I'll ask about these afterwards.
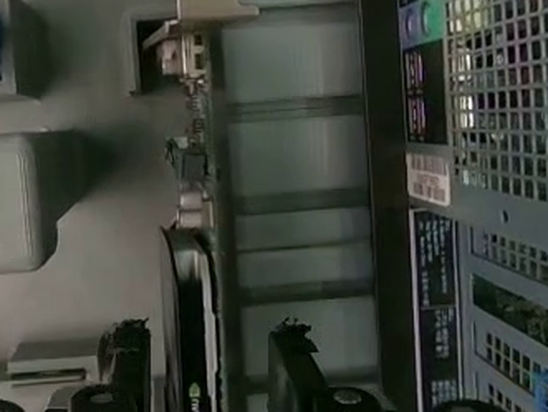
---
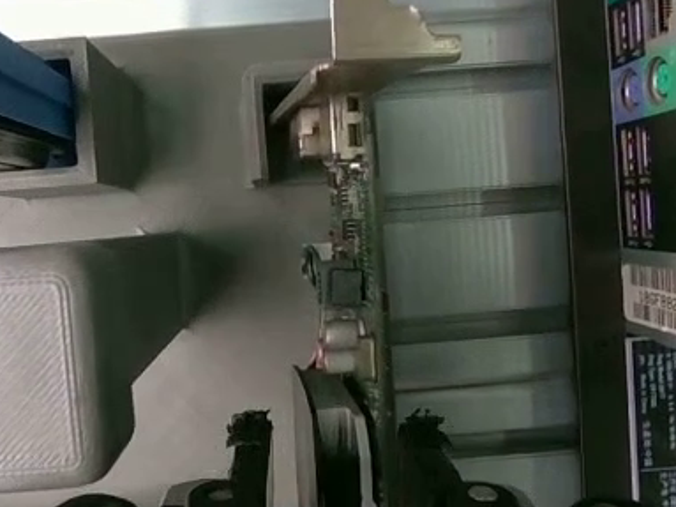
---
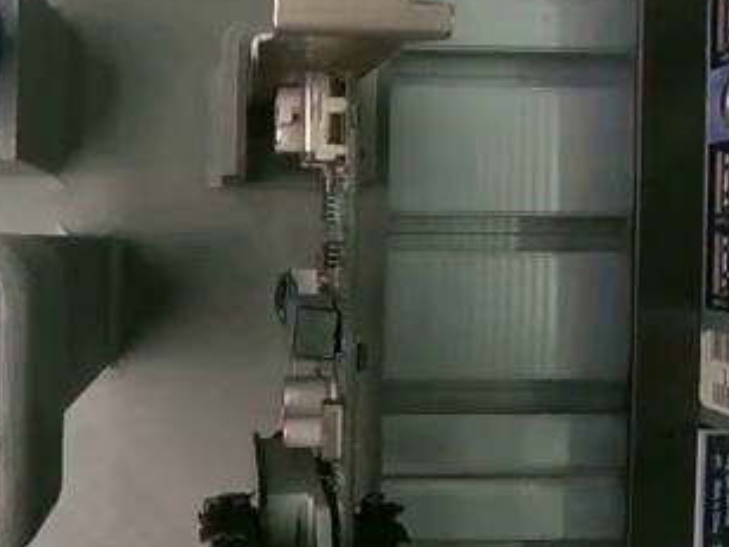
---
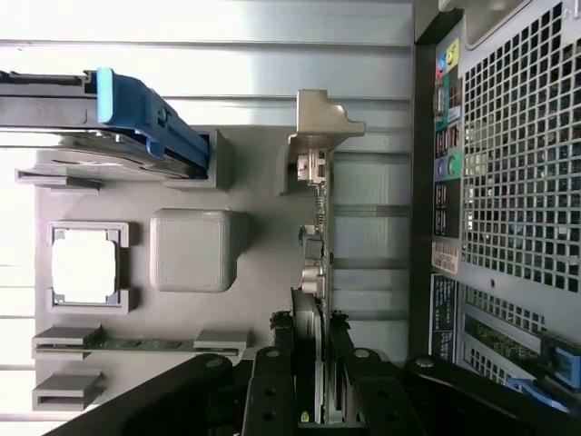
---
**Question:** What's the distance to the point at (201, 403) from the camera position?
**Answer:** 9.2 cm

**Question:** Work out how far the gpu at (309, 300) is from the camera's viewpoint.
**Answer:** 15.4 cm

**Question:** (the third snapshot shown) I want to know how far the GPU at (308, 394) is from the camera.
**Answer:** 15.5 cm

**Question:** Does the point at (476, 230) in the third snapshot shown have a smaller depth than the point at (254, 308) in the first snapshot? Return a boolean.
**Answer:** true

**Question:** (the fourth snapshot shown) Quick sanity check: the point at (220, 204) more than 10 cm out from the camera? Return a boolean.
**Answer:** true

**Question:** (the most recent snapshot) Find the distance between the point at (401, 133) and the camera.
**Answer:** 26.6 cm

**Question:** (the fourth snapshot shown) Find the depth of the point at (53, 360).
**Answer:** 26.3 cm

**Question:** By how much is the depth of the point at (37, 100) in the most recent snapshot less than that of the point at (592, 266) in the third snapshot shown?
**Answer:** 12.4 cm

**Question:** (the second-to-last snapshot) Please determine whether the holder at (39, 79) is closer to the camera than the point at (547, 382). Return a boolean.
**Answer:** true

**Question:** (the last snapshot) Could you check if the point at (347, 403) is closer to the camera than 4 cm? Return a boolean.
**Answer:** false

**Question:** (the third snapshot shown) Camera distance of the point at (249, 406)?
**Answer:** 22.1 cm

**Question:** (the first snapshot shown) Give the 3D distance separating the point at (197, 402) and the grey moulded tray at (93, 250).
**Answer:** 9.2 cm

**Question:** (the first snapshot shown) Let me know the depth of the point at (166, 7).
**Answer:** 26.2 cm

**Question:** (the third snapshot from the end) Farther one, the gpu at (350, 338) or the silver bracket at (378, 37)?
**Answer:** the gpu

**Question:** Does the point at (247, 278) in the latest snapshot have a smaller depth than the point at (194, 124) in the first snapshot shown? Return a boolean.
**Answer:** false

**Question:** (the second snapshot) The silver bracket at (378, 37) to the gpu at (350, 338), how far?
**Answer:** 7.2 cm

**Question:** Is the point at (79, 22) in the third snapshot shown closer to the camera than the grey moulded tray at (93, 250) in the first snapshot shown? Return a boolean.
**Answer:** true

